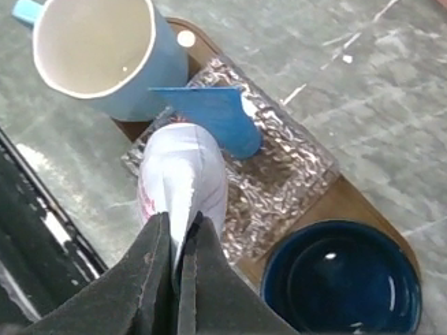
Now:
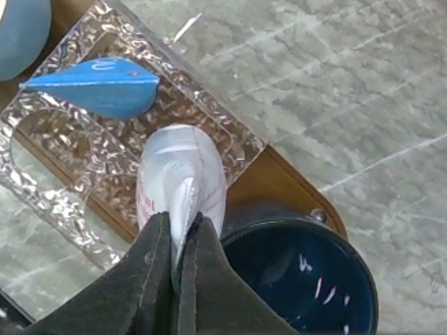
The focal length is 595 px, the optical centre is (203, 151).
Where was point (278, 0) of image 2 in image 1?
[369, 75]
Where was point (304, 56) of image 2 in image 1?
[390, 120]
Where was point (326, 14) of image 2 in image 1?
[409, 86]
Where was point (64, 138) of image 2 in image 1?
hidden
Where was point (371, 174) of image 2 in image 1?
out of view
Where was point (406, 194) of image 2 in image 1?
out of view
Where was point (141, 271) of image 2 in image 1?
on the gripper
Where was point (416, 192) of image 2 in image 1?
out of view
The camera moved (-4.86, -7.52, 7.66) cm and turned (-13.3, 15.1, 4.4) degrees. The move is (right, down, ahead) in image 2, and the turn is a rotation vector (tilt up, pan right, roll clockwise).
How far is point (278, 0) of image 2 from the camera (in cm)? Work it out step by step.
Match in image 1: (369, 75)
Lens distortion: small
Without the rotation = (369, 75) rotated by (13.3, -15.1, -4.4) degrees = (201, -74)
Shift in x = 201 - 278 = -77 px
Pixels from centre = 201 - 203 = -2 px
Depth = (focal length * move right - pixels from centre * move ahead) / shift = (595 * (-4.86) - (-2) * 7.66) / (-77) = (-2891.7 - (-15.32)) / (-77) = -2876.38 / (-77) = 37.4 cm
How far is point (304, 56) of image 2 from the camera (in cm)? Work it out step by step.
Match in image 1: (390, 120)
Lens distortion: small
Without the rotation = (390, 120) rotated by (13.3, -15.1, -4.4) degrees = (223, -27)
Shift in y = -27 - 56 = -83 px
Pixels from centre = -27 - 151 = -178 px
Depth = (focal length * move down - pixels from centre * move ahead) / shift = (595 * (-7.52) - (-178) * 7.66) / (-83) = (-4474.4 - (-1363.48)) / (-83) = -3110.92 / (-83) = 37.5 cm
